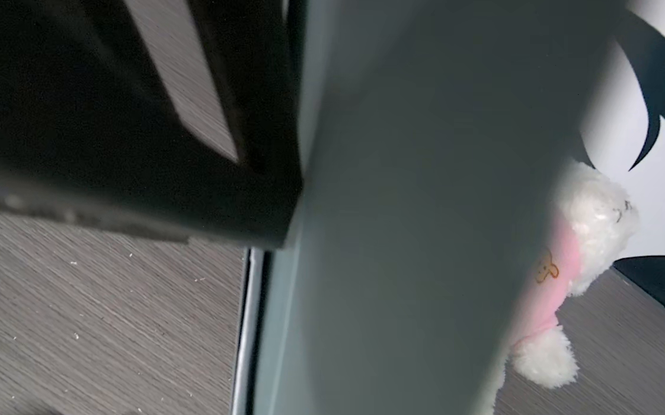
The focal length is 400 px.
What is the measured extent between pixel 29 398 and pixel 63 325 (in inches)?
1.96

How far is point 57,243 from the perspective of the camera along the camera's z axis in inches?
10.81

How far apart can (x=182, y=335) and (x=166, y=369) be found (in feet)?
0.086

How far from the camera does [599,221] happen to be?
37.2 cm

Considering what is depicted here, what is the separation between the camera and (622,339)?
0.500 meters

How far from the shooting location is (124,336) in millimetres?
269

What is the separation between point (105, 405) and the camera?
24.5cm

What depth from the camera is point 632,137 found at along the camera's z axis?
47.4 cm

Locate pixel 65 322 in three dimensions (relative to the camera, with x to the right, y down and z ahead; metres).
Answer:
(-0.195, 0.078, 0.255)

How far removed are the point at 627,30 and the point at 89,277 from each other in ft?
1.621

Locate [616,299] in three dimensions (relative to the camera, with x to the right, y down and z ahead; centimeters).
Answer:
(32.5, 10.5, 52.2)

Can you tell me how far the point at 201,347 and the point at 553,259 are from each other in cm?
29.0

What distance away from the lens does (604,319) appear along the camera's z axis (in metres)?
0.500

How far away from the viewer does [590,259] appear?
373 mm

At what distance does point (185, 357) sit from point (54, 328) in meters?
0.097

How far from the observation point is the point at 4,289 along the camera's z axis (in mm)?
246

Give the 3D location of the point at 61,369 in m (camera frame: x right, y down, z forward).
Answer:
(-0.191, 0.106, 0.242)

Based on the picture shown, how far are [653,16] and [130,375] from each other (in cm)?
50.3
